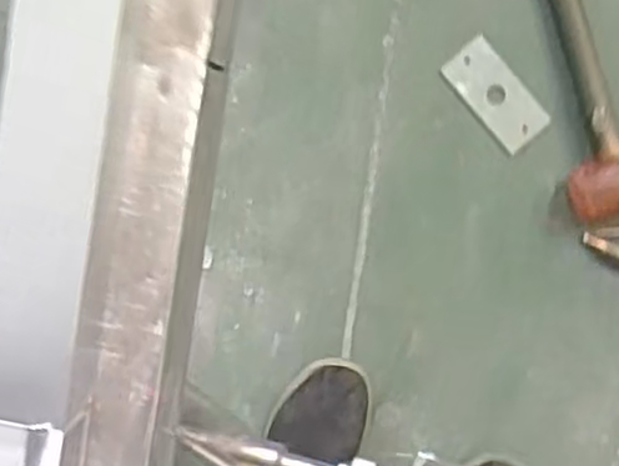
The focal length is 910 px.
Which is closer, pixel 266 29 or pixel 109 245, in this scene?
pixel 109 245

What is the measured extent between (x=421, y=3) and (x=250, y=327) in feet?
1.319

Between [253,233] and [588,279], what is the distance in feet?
1.231

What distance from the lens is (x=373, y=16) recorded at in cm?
98.9

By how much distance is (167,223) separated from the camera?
1.551ft

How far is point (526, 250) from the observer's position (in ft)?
3.305

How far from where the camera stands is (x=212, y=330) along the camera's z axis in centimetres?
101.6

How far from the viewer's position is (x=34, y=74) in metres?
0.417

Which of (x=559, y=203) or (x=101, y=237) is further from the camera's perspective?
(x=559, y=203)

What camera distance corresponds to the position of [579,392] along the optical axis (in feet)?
3.357

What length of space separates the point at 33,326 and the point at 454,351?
2.187 feet

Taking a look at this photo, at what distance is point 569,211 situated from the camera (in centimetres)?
99.7

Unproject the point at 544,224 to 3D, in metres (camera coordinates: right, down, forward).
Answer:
(0.259, -0.010, 1.002)

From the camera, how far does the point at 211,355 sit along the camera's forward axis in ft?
3.336

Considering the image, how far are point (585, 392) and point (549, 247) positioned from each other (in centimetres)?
17.1

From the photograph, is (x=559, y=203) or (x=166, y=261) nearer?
(x=166, y=261)

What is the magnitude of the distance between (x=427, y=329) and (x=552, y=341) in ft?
0.463

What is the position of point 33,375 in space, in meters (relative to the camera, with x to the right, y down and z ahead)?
(-0.132, 0.068, 0.431)

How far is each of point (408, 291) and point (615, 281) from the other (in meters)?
0.228

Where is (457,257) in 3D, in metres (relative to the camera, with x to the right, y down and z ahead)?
(0.164, 0.028, 1.011)

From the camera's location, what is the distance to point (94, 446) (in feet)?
1.591
